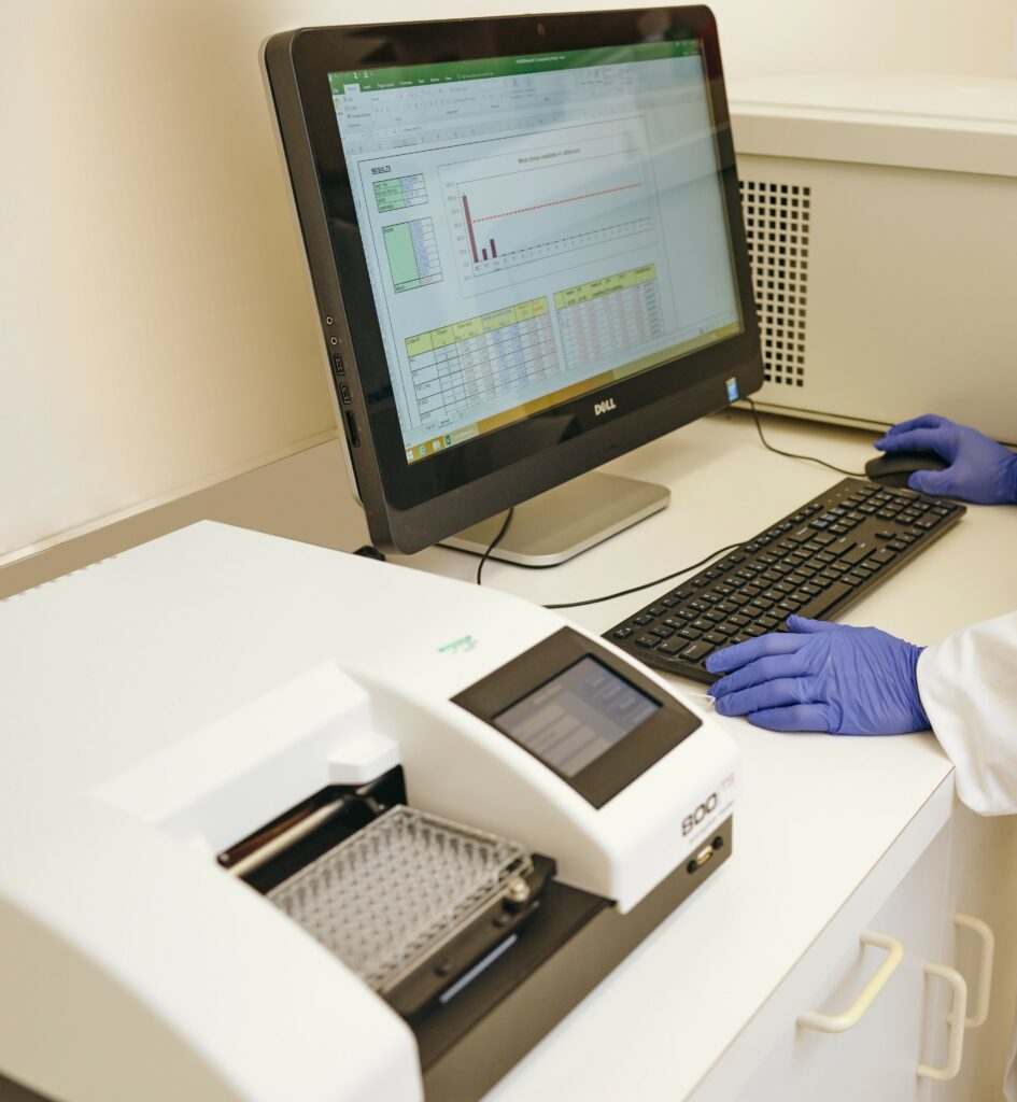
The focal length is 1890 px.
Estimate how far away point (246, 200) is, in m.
1.758
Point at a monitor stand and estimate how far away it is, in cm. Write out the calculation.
Location: (565, 519)
Endpoints: (445, 546), (668, 491)
Size in pixels = sqrt((668 - 445)^2 + (546 - 491)^2) = 230 px
Actual size: about 22.3 cm
Depth = focal length * actual size / size in pixels = 1890 * 22.3 / 230 = 183.2 cm
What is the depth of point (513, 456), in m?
1.668
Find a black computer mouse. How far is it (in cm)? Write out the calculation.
Location: (903, 466)
Endpoints: (865, 471), (948, 460)
Size in pixels = sqrt((948 - 865)^2 + (471 - 460)^2) = 84 px
Actual size: about 8.6 cm
Depth = focal length * actual size / size in pixels = 1890 * 8.6 / 84 = 193.5 cm
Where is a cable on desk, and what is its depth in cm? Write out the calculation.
Location: (649, 584)
Endpoints: (544, 606), (742, 542)
Size in pixels = sqrt((742 - 544)^2 + (606 - 542)^2) = 208 px
Actual size: about 18.5 cm
Depth = focal length * actual size / size in pixels = 1890 * 18.5 / 208 = 168.1 cm
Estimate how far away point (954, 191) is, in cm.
192.1
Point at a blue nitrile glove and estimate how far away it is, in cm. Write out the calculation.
Location: (821, 680)
Endpoints: (706, 667), (916, 687)
Size in pixels = sqrt((916 - 706)^2 + (687 - 667)^2) = 211 px
Actual size: about 16.8 cm
Depth = focal length * actual size / size in pixels = 1890 * 16.8 / 211 = 150.5 cm
